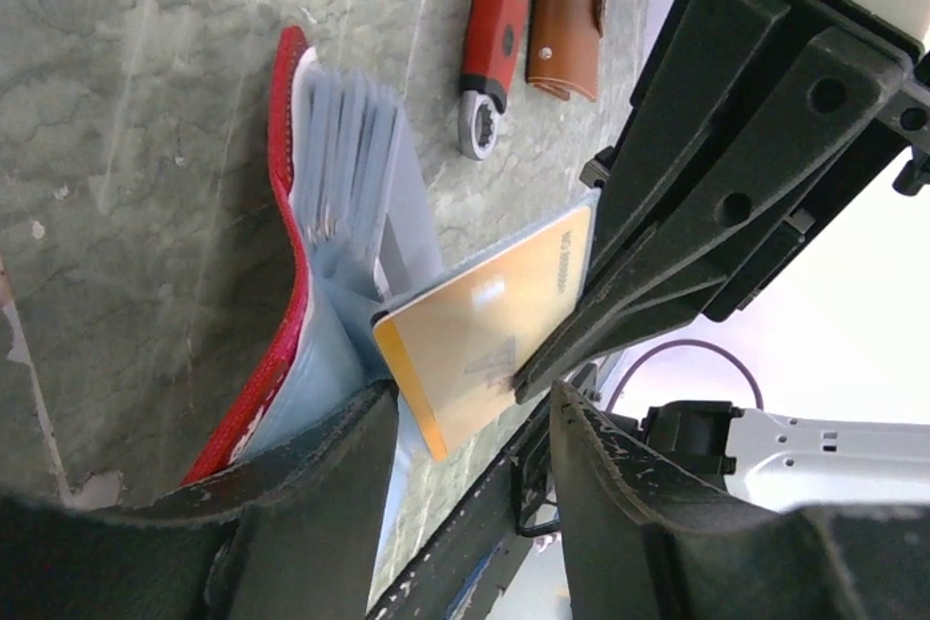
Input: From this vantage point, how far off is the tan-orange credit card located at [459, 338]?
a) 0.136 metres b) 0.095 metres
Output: a)
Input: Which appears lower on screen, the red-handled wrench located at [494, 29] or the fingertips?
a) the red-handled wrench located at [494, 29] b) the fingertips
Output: b)
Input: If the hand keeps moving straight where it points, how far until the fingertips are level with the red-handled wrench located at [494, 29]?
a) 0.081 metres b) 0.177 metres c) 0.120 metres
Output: b)
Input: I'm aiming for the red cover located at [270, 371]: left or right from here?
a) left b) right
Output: a)
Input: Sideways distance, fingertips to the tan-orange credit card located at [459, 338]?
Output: 0.002 metres to the left.
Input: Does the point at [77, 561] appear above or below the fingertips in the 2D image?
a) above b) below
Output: b)
